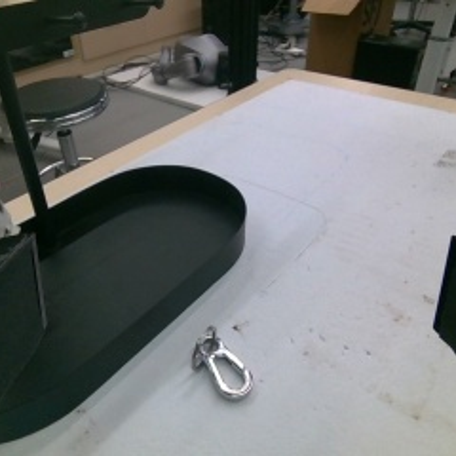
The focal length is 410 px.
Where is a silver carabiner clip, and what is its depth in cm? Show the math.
Pixel: (209, 352)
Edges: (197, 339), (242, 396)
Span in pixels = √((242 − 197)² + (396 − 339)²) = 73 px
True span ≈ 4.6 cm
Distance from the camera = focal length × true span ÷ span in pixels = 410 × 4.6 ÷ 73 = 25.8 cm
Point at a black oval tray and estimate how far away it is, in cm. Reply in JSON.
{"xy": [145, 242], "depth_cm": 37.0}
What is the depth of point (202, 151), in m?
0.508
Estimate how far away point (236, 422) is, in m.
0.238
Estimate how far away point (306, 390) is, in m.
0.252
